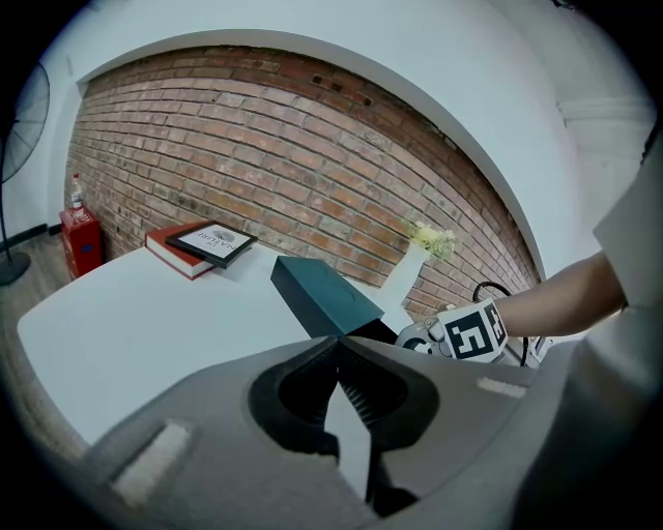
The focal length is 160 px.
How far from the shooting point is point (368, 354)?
7.8 centimetres

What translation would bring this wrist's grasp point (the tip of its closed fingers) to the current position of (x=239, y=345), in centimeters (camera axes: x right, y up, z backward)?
(-14.4, -6.8, -8.0)

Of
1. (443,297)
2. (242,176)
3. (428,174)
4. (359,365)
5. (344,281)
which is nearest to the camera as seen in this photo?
(359,365)

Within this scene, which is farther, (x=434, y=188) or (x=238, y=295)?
(x=434, y=188)

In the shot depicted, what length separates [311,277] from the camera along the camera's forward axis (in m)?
0.336

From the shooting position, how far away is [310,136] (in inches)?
17.03

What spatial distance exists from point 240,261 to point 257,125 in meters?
0.458

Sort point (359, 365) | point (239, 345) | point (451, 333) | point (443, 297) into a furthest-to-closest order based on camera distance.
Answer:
point (443, 297)
point (239, 345)
point (451, 333)
point (359, 365)

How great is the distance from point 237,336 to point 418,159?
734 mm

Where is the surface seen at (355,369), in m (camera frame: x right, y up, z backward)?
(0.013, -0.063, -0.081)

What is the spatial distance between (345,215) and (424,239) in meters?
0.274

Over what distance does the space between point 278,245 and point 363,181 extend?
0.378 m

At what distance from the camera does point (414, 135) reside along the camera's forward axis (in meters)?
0.451

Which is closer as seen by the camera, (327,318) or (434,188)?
(327,318)

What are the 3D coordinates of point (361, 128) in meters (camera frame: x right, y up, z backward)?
(0.092, 0.452, -0.436)

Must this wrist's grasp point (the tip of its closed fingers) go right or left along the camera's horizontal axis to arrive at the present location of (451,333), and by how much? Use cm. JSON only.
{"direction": "right", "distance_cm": 14.4}

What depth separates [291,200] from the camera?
19.75 inches

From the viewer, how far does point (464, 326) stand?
0.151 meters

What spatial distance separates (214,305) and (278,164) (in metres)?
0.461

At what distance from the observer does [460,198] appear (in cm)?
55.3

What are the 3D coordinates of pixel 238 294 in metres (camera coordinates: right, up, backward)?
(-0.189, -0.066, -0.279)

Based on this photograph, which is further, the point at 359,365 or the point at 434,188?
the point at 434,188

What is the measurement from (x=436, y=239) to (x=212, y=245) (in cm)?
59.8

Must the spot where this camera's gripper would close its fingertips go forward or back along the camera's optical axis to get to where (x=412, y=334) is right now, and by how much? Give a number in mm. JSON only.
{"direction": "forward", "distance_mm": 124}

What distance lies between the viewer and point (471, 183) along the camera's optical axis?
0.530m

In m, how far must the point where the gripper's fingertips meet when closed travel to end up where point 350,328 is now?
0.138

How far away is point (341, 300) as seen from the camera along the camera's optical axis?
0.305m
